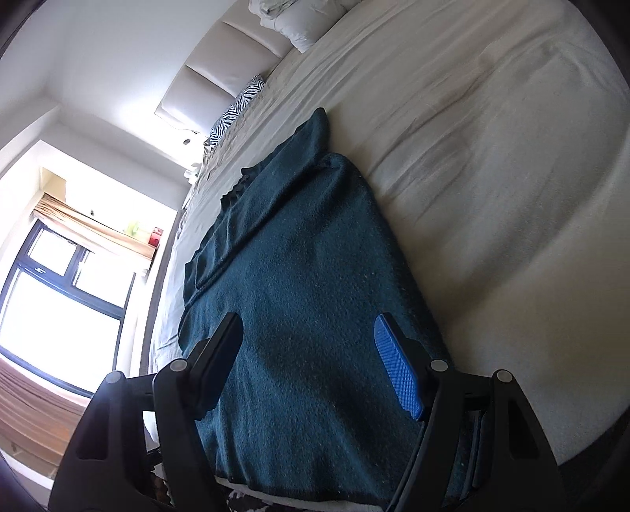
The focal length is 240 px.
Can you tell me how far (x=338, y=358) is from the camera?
200 millimetres

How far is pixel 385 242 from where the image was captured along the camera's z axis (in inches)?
8.01

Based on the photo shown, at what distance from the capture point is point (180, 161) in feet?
7.369

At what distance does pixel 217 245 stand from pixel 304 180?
0.270 m

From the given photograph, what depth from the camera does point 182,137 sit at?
6.614 feet

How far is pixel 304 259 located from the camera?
28.4cm

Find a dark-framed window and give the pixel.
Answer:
(59, 299)

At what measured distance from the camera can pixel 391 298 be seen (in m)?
0.178

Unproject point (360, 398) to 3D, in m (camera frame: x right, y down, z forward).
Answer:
(0.039, 0.104, 0.162)

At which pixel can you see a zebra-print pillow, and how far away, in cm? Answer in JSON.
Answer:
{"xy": [236, 106], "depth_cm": 151.1}

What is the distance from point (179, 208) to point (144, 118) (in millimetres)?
1078

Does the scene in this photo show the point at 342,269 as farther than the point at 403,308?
Yes

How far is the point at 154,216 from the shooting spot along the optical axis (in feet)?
7.567

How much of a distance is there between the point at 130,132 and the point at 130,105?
331 millimetres

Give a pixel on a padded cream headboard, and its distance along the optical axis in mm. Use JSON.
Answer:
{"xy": [213, 79], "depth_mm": 1486}

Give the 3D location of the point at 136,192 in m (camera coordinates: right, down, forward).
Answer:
(-1.782, -0.704, 2.033)

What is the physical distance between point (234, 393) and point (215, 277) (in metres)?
0.256

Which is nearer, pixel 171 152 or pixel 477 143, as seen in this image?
pixel 477 143

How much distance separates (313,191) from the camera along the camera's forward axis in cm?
31.7

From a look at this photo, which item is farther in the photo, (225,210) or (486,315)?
(225,210)
